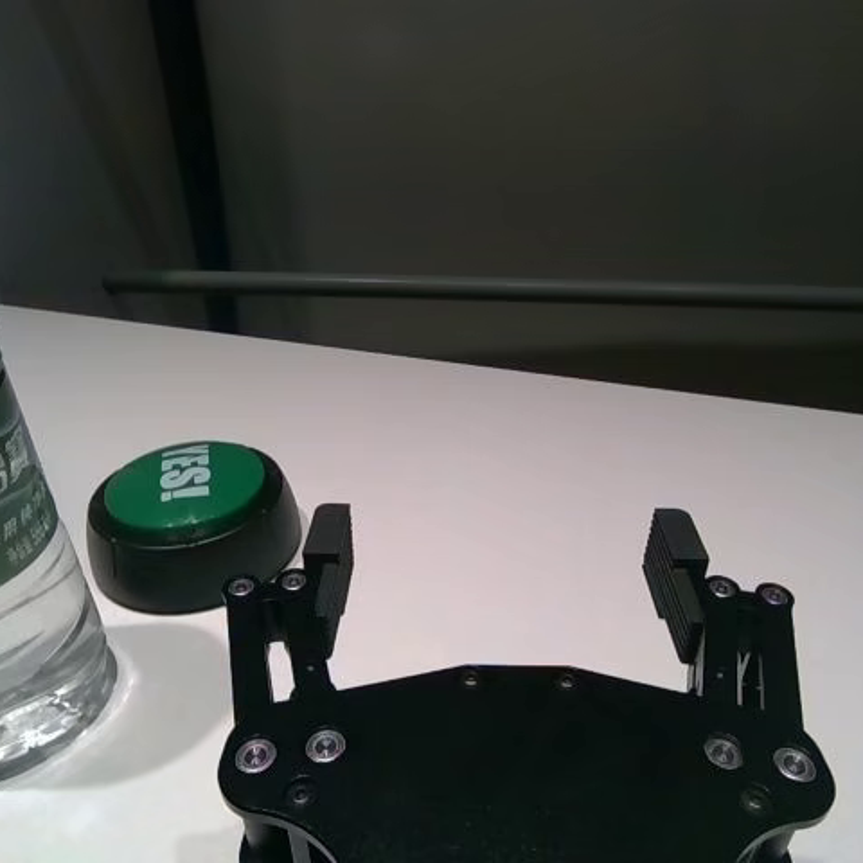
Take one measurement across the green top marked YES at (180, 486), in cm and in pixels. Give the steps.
Actual span ≈ 6.6 cm
Opposite edges: (106, 489), (262, 484)
Span in pixels = √((262 − 106)² + (489 − 484)²) = 156 px
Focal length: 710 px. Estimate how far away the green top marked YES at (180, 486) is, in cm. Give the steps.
Distance = focal length × actual span / span in pixels = 710 × 6.6 / 156 = 30.0 cm
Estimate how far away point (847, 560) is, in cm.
32.0
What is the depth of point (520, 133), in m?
0.797
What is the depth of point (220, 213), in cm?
92.1
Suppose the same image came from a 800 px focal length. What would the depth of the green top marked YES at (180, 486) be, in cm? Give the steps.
Distance = focal length × actual span / span in pixels = 800 × 6.6 / 156 = 33.8 cm
